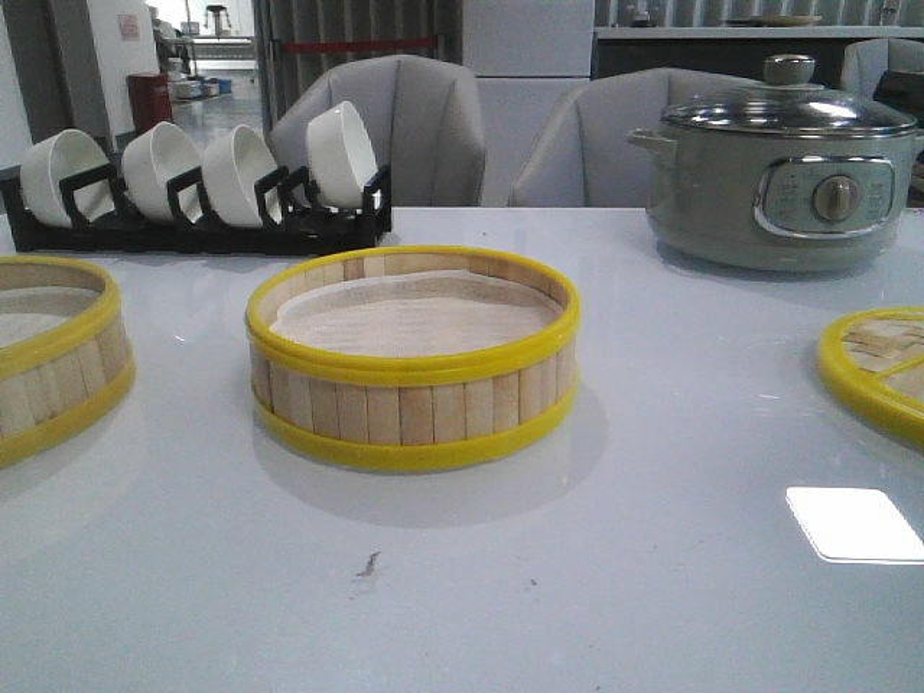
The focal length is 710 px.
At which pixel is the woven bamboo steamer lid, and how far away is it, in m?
(864, 389), 0.449 m
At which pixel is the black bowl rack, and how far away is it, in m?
(94, 217), 0.848 m
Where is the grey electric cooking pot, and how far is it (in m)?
(783, 204), 0.636 m
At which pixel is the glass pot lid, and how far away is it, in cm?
(789, 100), 69.8 cm
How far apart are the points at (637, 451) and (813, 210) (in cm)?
34.2
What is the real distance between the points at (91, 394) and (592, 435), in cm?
31.5
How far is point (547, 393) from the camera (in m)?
0.427
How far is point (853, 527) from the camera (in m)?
0.359
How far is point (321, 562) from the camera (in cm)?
34.0
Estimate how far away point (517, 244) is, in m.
0.824
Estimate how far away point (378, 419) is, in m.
0.389
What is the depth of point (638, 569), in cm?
33.5
